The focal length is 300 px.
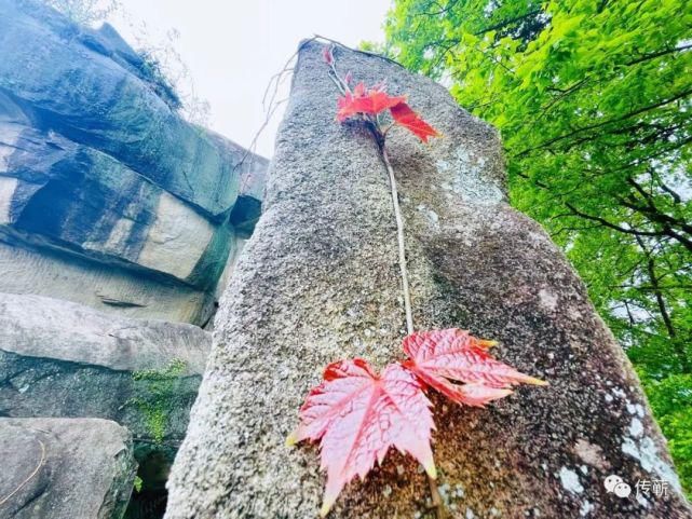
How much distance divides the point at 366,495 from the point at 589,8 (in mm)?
2656

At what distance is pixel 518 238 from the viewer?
113cm

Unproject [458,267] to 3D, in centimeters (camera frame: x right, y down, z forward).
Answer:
(40, 3, 106)

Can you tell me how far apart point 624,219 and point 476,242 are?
535cm

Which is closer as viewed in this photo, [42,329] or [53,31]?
[42,329]

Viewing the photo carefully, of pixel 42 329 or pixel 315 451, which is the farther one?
pixel 42 329

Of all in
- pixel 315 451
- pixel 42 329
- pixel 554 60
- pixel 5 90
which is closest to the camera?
pixel 315 451

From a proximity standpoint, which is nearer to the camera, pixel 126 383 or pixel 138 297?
pixel 126 383

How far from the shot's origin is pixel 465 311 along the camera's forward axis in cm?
94

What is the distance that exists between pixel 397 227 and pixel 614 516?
90 cm

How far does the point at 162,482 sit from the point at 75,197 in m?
4.22

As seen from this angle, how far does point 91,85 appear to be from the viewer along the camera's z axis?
452 centimetres

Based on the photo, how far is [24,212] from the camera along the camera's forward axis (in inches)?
162

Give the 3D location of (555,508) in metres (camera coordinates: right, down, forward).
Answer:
(0.43, 0.52, 0.61)

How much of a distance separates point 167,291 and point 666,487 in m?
6.56

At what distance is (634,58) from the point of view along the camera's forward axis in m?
2.24

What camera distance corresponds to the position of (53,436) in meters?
2.35

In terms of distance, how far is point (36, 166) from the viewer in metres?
4.23

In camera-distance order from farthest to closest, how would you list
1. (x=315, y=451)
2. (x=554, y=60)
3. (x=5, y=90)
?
(x=5, y=90) → (x=554, y=60) → (x=315, y=451)

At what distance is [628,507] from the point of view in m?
0.61

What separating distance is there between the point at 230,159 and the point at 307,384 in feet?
24.7

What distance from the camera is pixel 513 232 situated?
1.15 metres

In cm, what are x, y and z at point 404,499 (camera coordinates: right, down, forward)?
(12, 49, 60)
